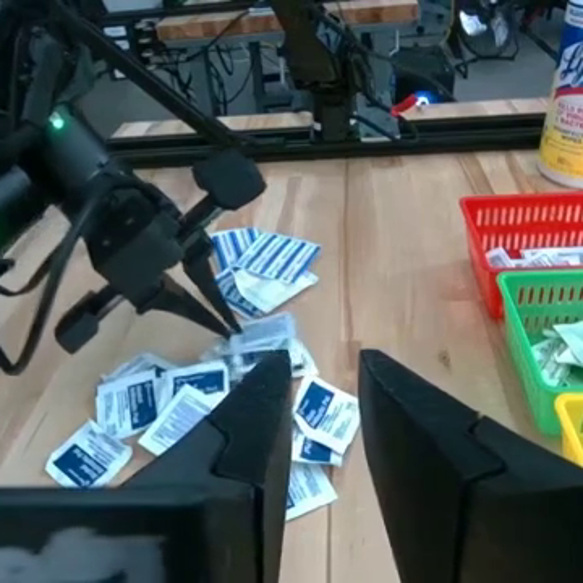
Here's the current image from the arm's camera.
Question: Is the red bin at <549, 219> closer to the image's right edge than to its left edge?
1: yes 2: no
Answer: 1: yes

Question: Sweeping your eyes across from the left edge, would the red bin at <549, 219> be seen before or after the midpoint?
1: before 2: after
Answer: 2: after

